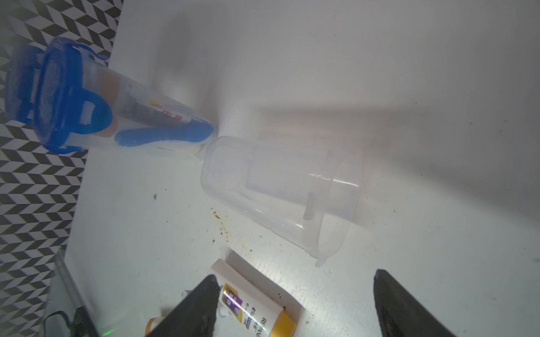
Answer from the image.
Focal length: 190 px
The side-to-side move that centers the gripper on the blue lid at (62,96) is 6.6 in to the left.
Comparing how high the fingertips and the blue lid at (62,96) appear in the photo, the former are lower.
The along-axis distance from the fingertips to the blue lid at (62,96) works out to 3.4 in.
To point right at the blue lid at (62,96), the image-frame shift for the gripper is up.
